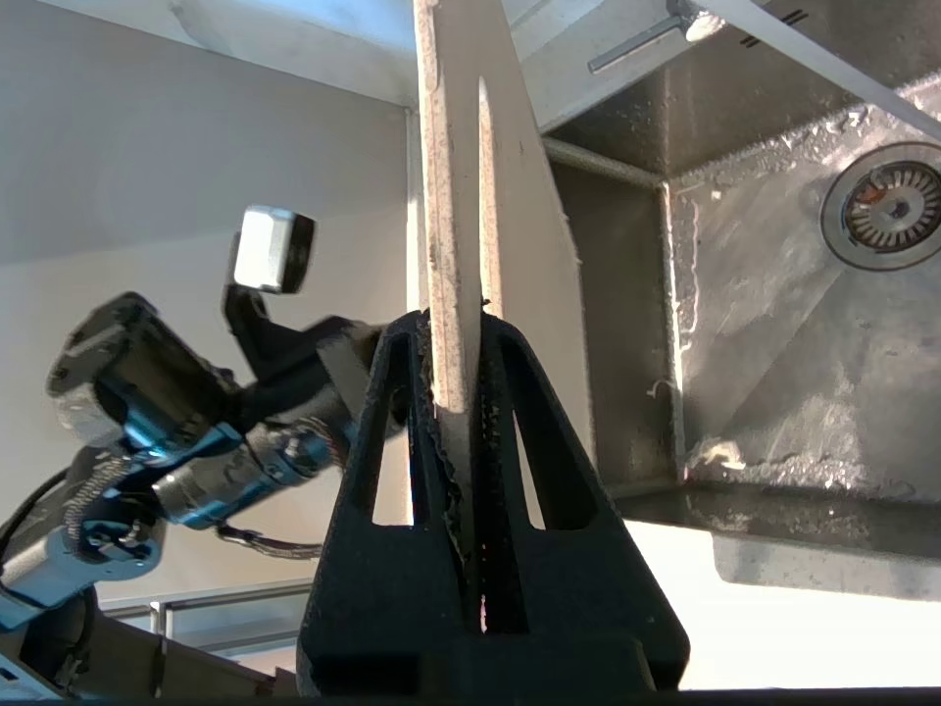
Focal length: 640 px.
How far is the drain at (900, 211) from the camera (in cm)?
59.2
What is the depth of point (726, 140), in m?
0.670
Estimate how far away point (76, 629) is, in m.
0.404
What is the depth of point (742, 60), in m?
0.537
